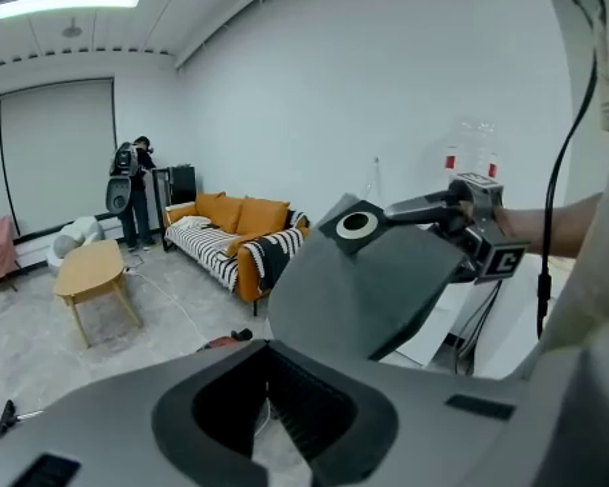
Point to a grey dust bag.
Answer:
[379,292]

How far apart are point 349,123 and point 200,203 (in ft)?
6.027

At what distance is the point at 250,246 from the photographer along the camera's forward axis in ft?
3.926

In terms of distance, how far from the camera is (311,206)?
163.3 centimetres

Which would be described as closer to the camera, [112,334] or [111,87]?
[112,334]

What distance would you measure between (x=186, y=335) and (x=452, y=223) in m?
1.454

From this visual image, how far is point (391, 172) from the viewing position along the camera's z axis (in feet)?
3.978

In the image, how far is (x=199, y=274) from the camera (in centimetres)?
181.6

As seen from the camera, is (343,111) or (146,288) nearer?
(343,111)

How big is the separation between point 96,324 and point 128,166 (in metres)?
1.799

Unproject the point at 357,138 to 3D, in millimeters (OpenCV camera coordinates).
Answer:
(367, -694, 1267)

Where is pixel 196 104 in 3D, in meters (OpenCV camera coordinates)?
(-1.419, -1.980, 2.231)

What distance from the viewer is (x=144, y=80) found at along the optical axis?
189.4 cm

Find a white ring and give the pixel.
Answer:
(354, 224)

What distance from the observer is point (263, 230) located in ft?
5.242

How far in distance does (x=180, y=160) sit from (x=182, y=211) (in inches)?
48.98

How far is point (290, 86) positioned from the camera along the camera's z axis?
140.5 centimetres

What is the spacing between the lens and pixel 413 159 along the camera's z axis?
1.112 metres

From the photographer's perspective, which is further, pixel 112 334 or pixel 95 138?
pixel 95 138
